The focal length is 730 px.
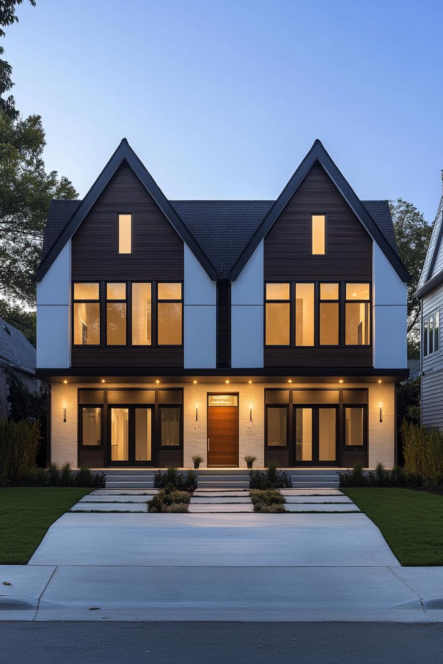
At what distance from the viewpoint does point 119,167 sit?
25156 millimetres

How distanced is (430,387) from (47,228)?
15.8m

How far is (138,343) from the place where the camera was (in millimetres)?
24859

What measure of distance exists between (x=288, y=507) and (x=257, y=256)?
9698mm

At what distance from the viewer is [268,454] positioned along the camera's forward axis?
82.0 feet

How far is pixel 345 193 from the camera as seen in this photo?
24.9 metres

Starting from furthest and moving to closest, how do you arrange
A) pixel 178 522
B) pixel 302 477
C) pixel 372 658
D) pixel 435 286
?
pixel 435 286 → pixel 302 477 → pixel 178 522 → pixel 372 658

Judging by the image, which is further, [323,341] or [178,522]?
[323,341]

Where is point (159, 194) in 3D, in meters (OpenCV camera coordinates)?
(-2.10, -4.71, 24.89)

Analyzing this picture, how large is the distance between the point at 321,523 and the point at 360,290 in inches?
445

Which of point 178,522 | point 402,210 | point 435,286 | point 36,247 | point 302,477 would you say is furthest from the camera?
point 402,210

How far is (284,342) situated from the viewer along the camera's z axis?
24859mm

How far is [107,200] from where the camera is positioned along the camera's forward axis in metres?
25.1

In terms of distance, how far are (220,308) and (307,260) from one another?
3.48m

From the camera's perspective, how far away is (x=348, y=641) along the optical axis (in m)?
7.96

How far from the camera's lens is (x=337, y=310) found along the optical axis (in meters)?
25.0

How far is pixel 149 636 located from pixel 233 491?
13.5 m

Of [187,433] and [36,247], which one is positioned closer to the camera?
[187,433]

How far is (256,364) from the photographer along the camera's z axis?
2466cm

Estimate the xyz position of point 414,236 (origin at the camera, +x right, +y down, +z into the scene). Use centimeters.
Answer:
(1300, -646, 4916)

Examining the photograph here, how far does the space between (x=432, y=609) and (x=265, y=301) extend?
16.2 metres

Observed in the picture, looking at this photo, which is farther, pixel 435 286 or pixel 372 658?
pixel 435 286

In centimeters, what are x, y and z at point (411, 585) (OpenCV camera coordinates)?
(271, 361, 1037)
